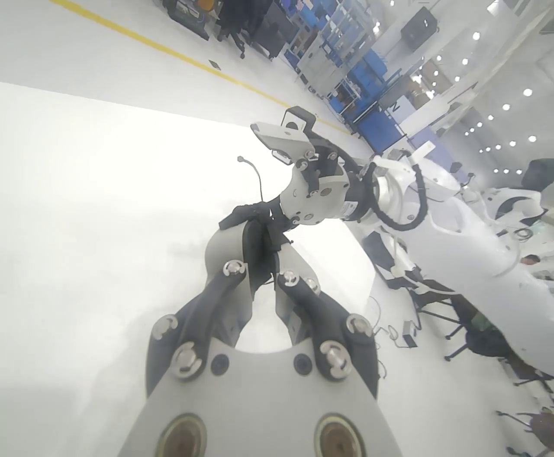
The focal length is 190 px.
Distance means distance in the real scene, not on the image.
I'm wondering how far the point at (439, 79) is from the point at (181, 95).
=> roughly 5.94 m
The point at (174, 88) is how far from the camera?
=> roughly 1.50 m
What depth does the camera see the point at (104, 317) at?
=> roughly 0.19 m
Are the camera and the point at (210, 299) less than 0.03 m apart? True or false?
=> false
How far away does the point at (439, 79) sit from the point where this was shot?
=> roughly 4.42 m
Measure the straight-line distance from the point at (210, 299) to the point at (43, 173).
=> roughly 0.28 m
